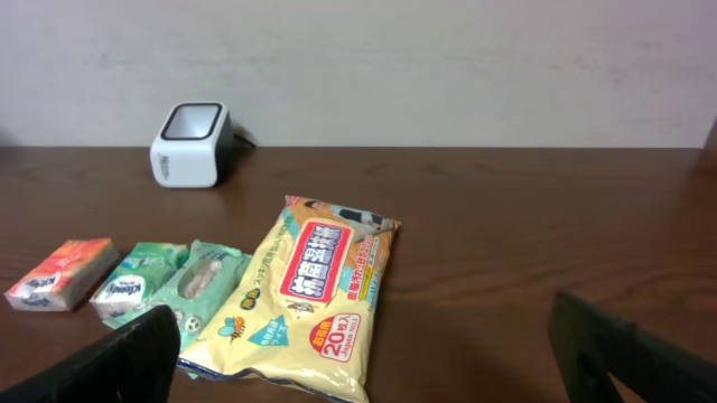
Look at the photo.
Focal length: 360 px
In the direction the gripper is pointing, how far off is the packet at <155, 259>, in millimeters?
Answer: 196mm
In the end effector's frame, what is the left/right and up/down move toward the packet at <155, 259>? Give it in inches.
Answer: 7.0in to the left / 4.3in down
